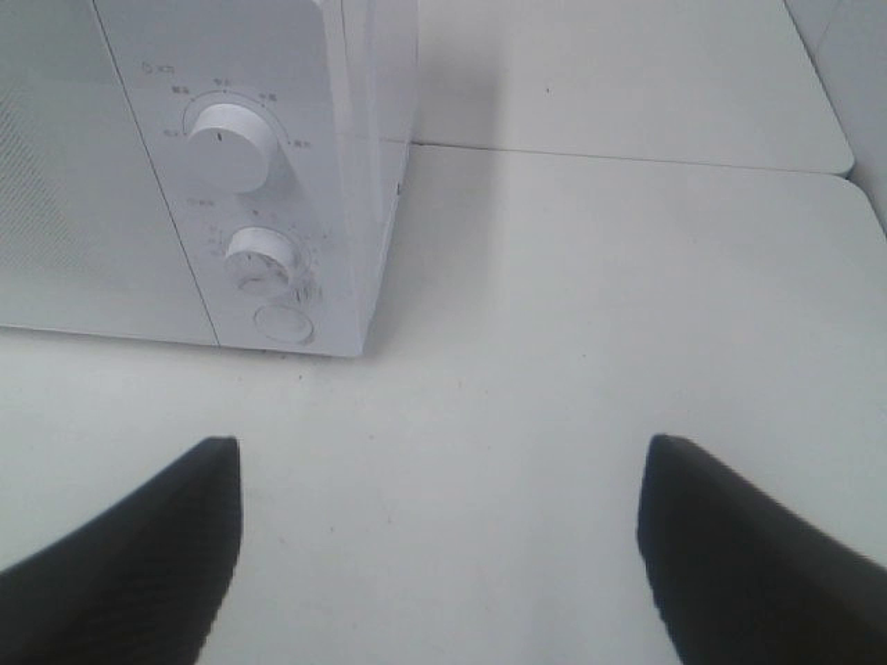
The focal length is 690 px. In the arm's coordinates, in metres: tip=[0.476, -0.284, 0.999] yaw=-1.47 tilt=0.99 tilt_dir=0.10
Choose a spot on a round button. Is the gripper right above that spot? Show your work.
Round button: at (232, 144)
Going straight down, the gripper lands: below the picture
Offset right in the picture ≈ -0.087 m
Offset up in the picture ≈ 0.189 m
Picture right, in the arm's axes = (cos(yaw), sin(yaw)) = (cos(-1.47), sin(-1.47)) = (0.101, -0.995)
Picture up, in the arm's axes = (-sin(yaw), cos(yaw)) = (0.995, 0.101)
Move = offset right · picture right + offset up · picture up = -0.087 · (0.101, -0.995) + 0.189 · (0.995, 0.101) = (0.179, 0.106) m
Goal = tip + move = (0.476, -0.284) + (0.179, 0.106) = (0.655, -0.178) m
Length of the move = √(0.179² + 0.106²) = 0.208 m
Lined up (within 0.02 m)? 0.208 ≥ 0.02, so no
